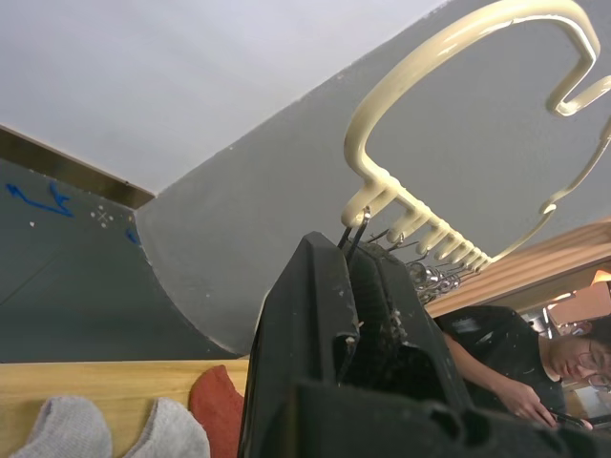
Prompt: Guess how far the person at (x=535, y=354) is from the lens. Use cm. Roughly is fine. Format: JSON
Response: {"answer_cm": 97}

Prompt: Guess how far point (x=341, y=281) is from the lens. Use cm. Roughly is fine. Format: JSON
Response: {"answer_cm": 7}

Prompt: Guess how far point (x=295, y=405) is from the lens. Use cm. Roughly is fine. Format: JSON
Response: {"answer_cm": 5}

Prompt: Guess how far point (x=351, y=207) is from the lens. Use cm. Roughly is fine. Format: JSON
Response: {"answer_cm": 9}

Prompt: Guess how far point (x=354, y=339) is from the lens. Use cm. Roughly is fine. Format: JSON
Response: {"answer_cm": 6}

